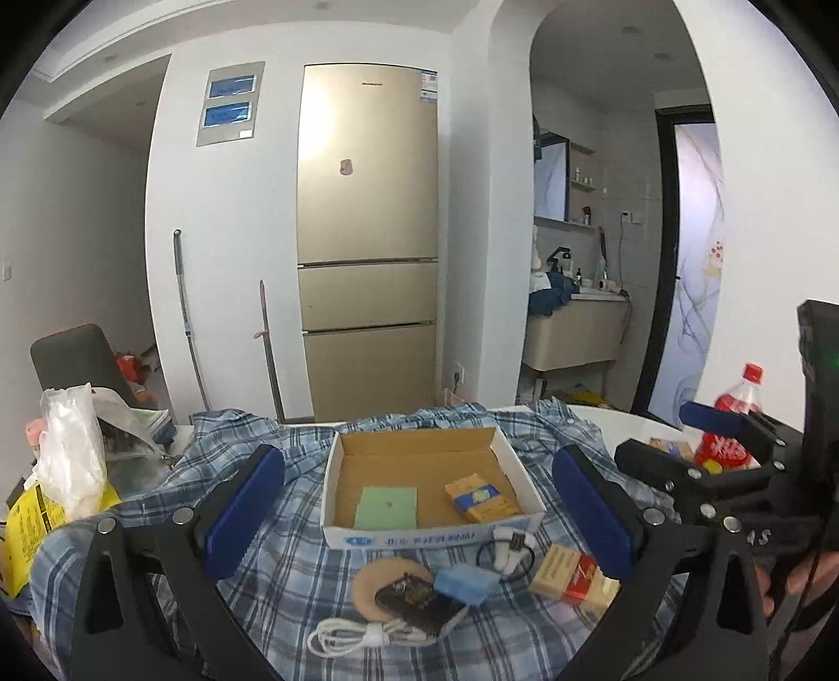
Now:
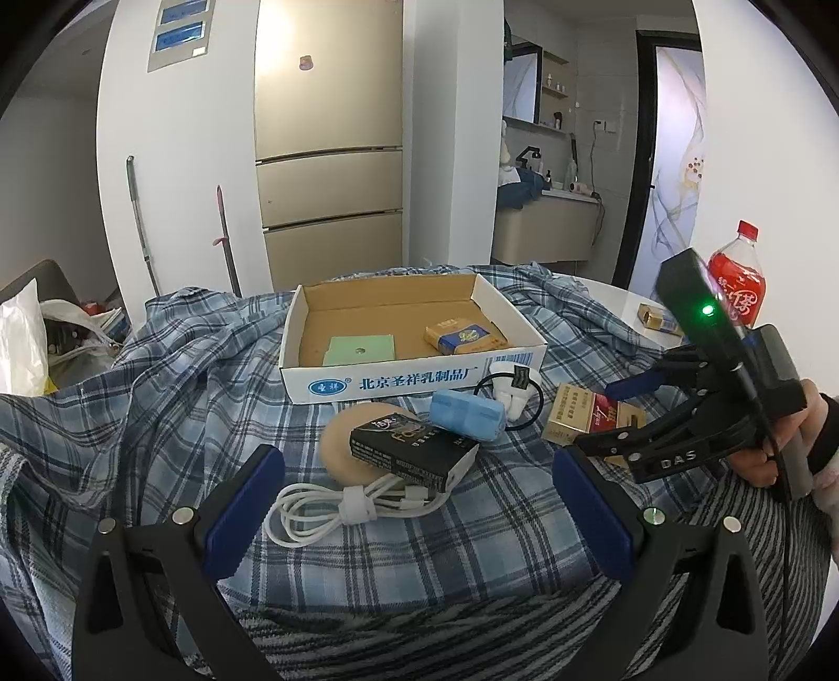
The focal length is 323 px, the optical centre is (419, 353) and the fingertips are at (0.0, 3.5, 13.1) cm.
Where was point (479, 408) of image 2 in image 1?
[470, 586]
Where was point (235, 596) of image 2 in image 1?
out of view
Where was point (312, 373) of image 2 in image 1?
[348, 532]
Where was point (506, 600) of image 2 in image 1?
out of view
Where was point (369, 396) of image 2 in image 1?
[392, 548]
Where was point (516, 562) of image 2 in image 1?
out of view
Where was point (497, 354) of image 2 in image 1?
[500, 522]
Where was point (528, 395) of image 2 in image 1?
[522, 555]
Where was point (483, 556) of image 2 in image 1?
[462, 677]
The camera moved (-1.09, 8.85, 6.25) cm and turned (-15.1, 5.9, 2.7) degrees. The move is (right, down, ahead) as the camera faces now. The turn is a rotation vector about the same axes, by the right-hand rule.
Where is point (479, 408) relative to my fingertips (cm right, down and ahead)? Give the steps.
Same point in image 1: (470, 586)
Lens distortion: too large to triangulate
Estimated depth ≈ 17.6 cm
Right of the camera = (x - centre x) · depth / focal length = (479 - 419) · 17.6 / 323 = 3.3 cm
Down from the camera = (y - centre y) · depth / focal length = (408 - 353) · 17.6 / 323 = 3.0 cm
Offset = (right, down, depth) - fingertips = (3.3, 3.0, 17.6) - (0.0, 3.5, 13.1) = (3.3, -0.5, 4.5) cm
Between the fingers? no
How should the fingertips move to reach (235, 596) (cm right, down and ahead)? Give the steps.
Same point in image 1: out of view, so can't triangulate
Estimated depth ≈ 11.9 cm
Right of the camera ≈ -10.3 cm
Down from the camera ≈ 13.6 cm
Offset = (right, down, depth) - fingertips = (-10.3, 13.6, 11.9) - (0.0, 3.5, 13.1) = (-10.3, 10.1, -1.2) cm
Between the fingers? no
